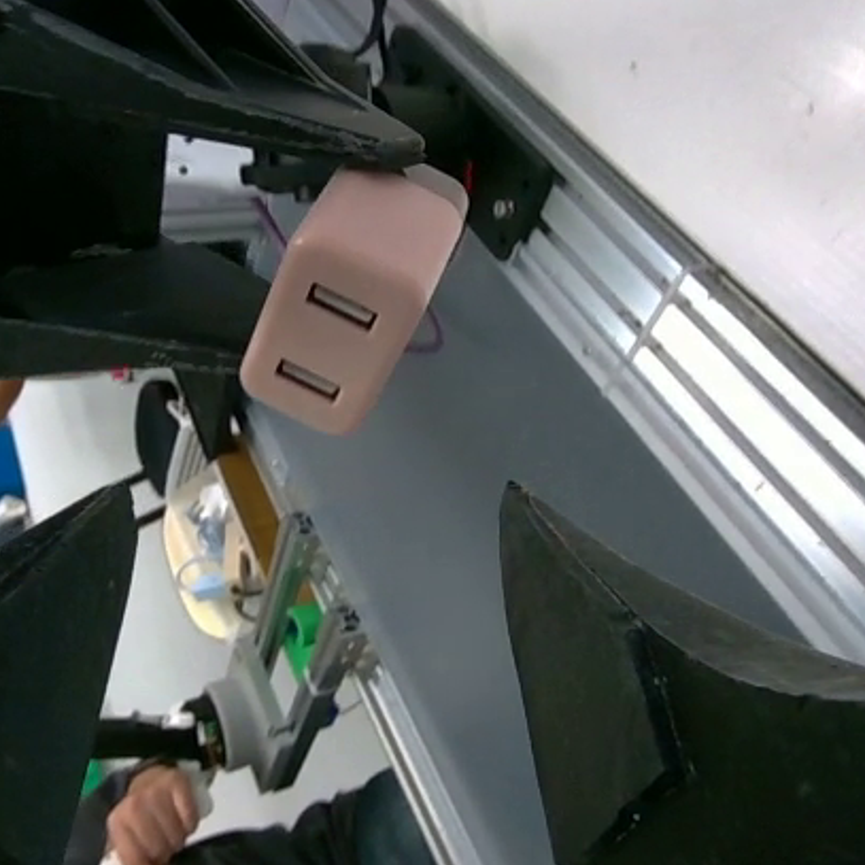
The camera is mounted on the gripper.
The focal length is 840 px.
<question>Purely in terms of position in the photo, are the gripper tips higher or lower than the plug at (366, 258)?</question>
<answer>Lower</answer>
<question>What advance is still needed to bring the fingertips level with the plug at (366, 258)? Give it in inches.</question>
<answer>About 0.9 inches</answer>
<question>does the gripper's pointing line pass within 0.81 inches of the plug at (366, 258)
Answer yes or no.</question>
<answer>No</answer>
